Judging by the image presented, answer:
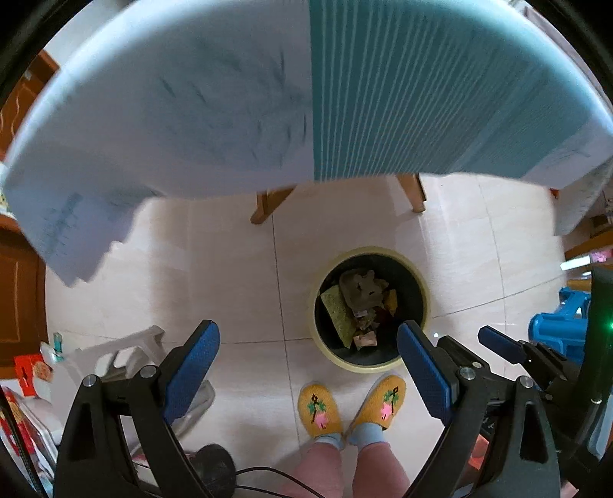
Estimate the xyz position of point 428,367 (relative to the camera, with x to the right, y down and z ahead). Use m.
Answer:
(0.047, 0.041, 0.074)

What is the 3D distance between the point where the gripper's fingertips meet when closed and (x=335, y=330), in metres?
0.455

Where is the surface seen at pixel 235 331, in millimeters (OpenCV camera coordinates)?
(-206, 211, 649)

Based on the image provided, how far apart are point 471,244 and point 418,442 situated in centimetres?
68.7

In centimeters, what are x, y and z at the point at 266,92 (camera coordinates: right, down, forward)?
(-1.7, -7.2, 8.2)

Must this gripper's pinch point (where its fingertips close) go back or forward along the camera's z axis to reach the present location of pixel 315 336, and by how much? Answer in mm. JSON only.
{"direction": "forward", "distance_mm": 273}

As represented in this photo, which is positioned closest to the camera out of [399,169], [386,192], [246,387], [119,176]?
[119,176]

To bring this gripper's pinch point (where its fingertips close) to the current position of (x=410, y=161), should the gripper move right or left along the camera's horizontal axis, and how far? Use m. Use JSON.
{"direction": "right", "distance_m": 0.076}

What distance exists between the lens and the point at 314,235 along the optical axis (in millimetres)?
680

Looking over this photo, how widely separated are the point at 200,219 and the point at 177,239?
0.109 m

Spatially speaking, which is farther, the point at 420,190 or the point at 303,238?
the point at 303,238

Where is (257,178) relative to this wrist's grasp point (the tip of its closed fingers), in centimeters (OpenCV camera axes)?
(-3.3, -9.0, 2.3)

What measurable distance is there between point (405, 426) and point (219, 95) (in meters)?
0.841

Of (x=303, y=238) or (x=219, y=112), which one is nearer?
(x=219, y=112)

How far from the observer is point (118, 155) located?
0.296 feet

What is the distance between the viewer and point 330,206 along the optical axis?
689 millimetres

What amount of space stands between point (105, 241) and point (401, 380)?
28.15 inches

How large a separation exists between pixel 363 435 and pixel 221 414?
44.4 centimetres

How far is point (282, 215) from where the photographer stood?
2.281 feet

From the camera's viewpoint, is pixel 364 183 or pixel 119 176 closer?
pixel 119 176

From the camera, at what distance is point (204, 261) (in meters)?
0.690

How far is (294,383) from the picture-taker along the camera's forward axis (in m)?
0.616

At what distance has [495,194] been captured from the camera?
2.176 feet

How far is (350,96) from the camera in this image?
0.291 feet

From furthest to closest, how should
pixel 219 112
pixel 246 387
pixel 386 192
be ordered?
pixel 386 192, pixel 246 387, pixel 219 112

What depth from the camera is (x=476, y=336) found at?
0.590m

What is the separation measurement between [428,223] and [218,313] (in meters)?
0.697
